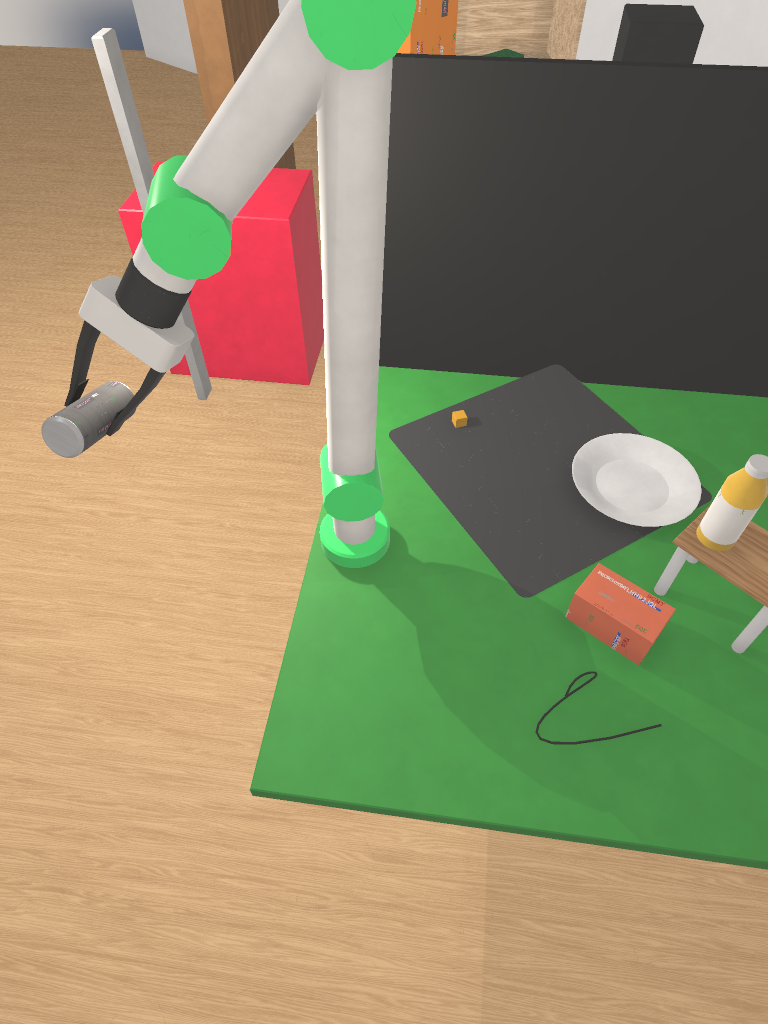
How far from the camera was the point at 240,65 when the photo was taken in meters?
1.973

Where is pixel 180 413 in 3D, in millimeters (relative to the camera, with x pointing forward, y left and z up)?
(2323, 716, 347)

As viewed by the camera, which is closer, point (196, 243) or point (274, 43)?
point (274, 43)

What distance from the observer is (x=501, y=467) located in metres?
1.193

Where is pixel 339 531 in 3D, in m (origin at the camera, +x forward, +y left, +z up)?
(1.033, 0.070, -0.031)

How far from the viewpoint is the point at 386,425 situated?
126.6cm

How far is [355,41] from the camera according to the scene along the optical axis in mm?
513

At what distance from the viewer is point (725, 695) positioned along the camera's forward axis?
3.013 feet

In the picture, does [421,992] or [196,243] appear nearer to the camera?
[196,243]

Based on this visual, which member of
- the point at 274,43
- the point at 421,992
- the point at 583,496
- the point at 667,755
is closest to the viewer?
the point at 274,43

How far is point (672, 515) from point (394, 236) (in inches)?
31.04

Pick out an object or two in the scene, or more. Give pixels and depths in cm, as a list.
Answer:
- can (85,419): 78.2 cm
- box (619,613): 92.3 cm

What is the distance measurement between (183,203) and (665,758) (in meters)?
0.866

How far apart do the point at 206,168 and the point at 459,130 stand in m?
0.756

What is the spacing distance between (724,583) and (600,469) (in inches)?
11.03

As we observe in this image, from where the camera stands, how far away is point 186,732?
63.10 inches

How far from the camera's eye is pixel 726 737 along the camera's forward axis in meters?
0.881

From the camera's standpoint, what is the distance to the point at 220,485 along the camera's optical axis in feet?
6.915
